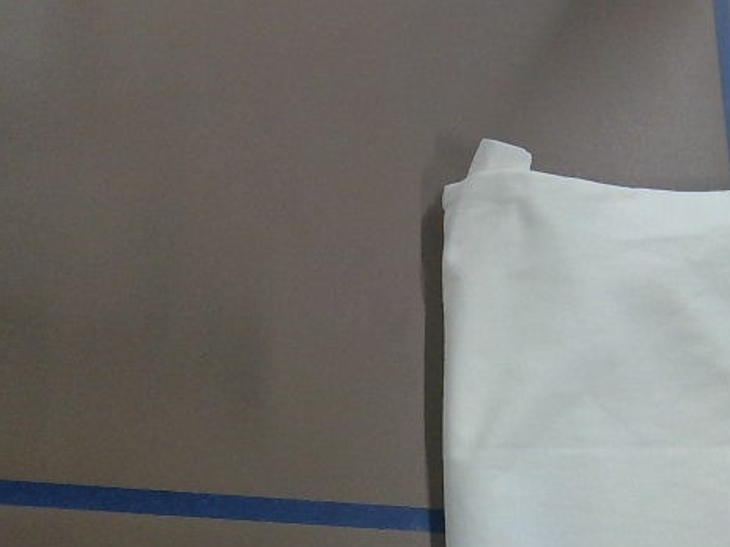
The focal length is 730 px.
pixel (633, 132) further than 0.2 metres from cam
Yes.
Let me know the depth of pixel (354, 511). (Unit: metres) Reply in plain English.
Looking through the camera, pixel (354, 511) is about 0.305 metres away.
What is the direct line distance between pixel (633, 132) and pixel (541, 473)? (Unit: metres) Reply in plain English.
From pixel (633, 132) to pixel (541, 473) it is 0.186 metres.
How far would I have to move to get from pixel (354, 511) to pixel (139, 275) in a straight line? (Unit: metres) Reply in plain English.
A string stretched from pixel (354, 511) to pixel (139, 275) would measure 0.143 metres.
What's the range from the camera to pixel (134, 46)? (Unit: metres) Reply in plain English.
The estimated depth of pixel (134, 46) from the camera is 0.374 metres.
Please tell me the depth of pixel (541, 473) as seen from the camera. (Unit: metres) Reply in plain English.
The estimated depth of pixel (541, 473) from the camera is 0.316 metres.
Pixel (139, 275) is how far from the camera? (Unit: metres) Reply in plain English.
Pixel (139, 275) lies at roughly 0.333 metres from the camera.
